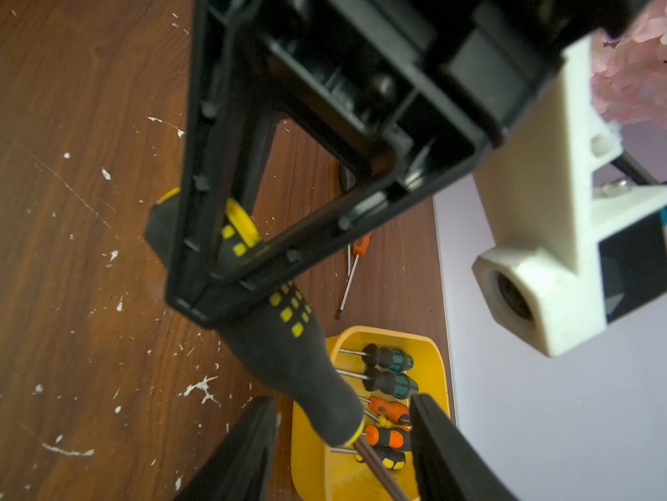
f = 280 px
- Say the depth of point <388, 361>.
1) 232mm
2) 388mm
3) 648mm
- 2
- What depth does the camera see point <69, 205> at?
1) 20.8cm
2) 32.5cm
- 1
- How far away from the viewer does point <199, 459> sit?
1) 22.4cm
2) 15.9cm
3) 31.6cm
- 1
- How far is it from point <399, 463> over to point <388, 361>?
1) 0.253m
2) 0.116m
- 2
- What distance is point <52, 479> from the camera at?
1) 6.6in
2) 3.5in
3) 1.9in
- 1
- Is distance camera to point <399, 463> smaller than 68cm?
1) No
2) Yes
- 2
